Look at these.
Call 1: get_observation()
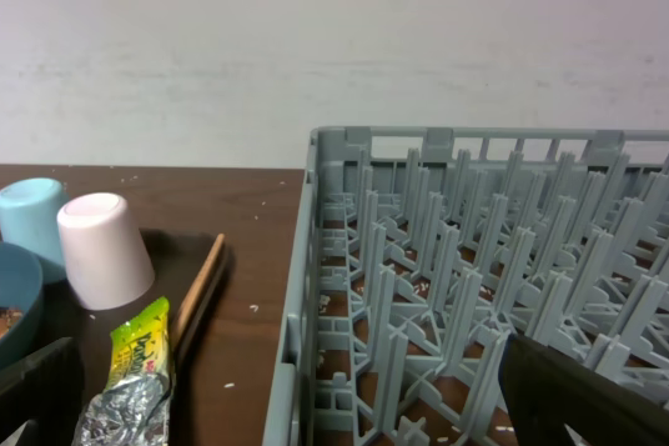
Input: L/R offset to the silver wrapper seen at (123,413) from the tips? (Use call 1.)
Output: left by 10.3cm
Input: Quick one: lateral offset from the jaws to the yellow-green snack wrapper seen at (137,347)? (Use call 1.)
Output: left by 11.2cm
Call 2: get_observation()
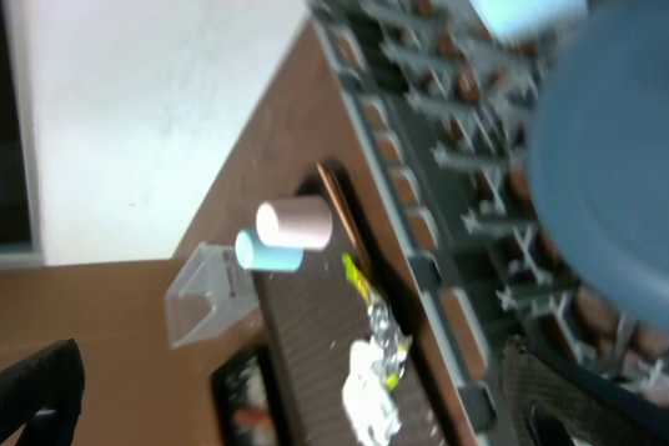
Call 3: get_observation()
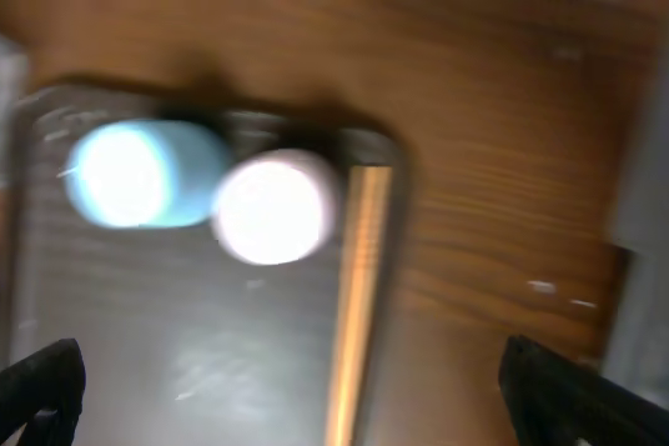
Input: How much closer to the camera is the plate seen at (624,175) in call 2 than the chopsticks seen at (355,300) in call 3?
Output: 11.8cm
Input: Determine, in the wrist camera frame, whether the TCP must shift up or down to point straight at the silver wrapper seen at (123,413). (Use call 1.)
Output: down
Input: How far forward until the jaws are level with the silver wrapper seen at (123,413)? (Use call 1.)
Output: about 9.9cm
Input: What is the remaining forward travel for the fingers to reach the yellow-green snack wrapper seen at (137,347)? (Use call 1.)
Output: about 14.9cm
